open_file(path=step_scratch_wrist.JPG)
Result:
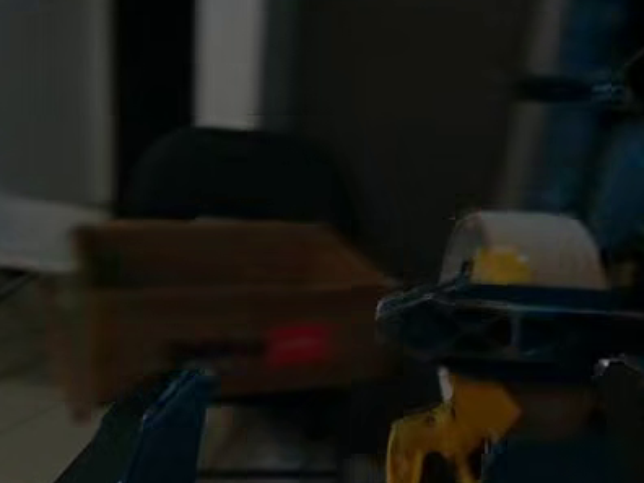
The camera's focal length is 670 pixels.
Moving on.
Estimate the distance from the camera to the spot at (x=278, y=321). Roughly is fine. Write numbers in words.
ninety-four centimetres
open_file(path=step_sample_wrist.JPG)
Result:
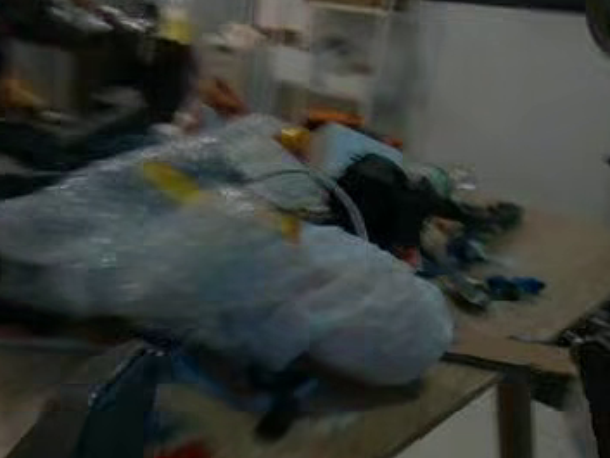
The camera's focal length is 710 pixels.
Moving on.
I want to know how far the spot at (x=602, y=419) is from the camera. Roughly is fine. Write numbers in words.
ten centimetres
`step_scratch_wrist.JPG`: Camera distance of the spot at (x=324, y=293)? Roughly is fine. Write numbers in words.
ninety-five centimetres
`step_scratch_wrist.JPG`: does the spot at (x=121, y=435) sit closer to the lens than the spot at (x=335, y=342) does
yes
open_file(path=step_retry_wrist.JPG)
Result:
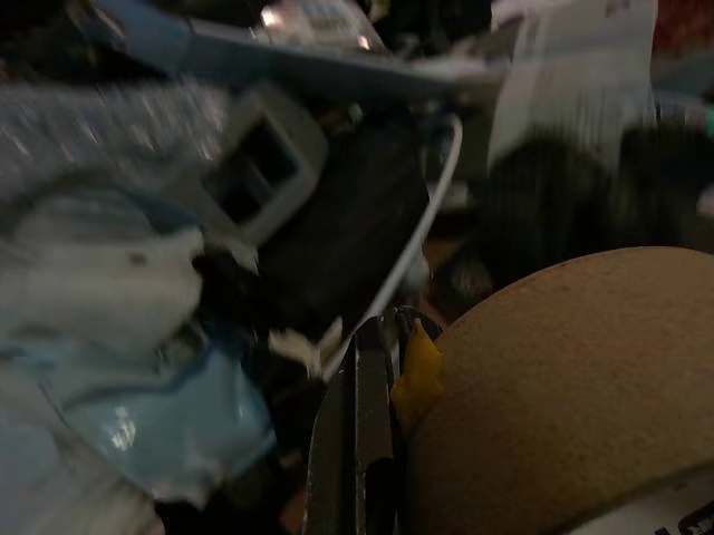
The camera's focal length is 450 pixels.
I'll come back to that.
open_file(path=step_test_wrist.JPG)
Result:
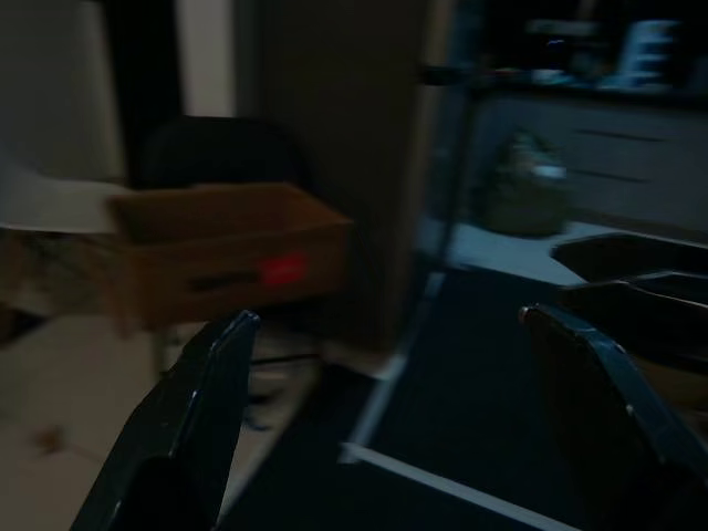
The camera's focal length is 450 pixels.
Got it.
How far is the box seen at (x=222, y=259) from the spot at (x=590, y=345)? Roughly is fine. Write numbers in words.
eighty-three centimetres
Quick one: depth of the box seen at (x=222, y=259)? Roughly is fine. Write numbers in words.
eighty-five centimetres
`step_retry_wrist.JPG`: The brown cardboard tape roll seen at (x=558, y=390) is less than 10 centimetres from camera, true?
yes
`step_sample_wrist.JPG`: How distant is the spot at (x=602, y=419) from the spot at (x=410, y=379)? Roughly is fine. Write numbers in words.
thirty-six centimetres
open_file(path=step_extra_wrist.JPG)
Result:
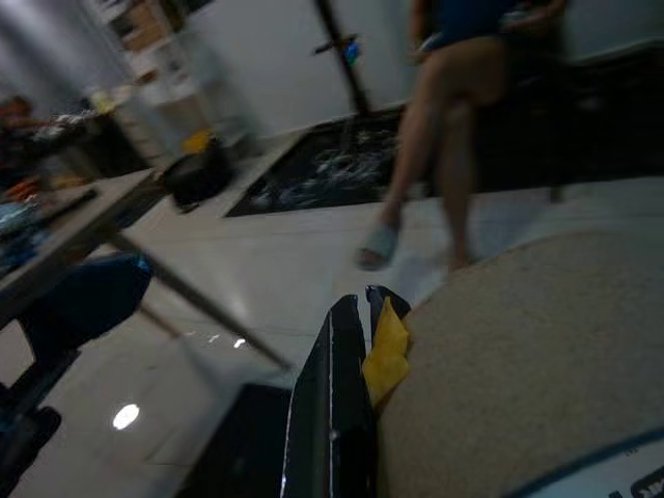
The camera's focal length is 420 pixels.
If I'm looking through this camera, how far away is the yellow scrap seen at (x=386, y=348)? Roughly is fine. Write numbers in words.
seven centimetres
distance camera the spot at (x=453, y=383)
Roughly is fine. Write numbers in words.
six centimetres
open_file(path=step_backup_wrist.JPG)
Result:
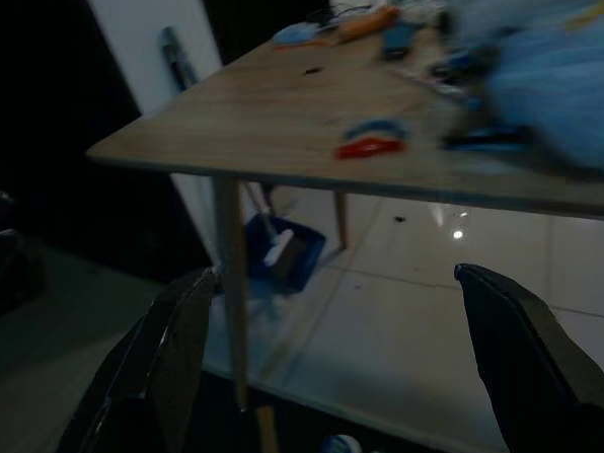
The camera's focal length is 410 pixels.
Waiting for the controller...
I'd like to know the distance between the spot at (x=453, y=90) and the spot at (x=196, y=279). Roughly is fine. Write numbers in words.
forty-three centimetres
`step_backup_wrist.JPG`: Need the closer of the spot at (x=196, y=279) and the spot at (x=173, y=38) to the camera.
the spot at (x=196, y=279)
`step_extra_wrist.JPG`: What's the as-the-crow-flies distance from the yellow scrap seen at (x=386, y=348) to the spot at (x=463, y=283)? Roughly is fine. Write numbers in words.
two centimetres
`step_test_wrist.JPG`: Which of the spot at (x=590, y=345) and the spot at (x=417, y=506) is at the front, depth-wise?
the spot at (x=590, y=345)
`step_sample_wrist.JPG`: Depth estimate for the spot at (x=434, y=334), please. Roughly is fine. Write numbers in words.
forty-four centimetres
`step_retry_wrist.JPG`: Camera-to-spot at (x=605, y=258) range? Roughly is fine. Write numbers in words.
seven centimetres
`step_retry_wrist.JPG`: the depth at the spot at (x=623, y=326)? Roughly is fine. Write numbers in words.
six centimetres
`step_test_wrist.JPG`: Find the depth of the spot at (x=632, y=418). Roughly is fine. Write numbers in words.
seven centimetres
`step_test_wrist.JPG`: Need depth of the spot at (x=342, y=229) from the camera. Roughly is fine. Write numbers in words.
ninety-four centimetres
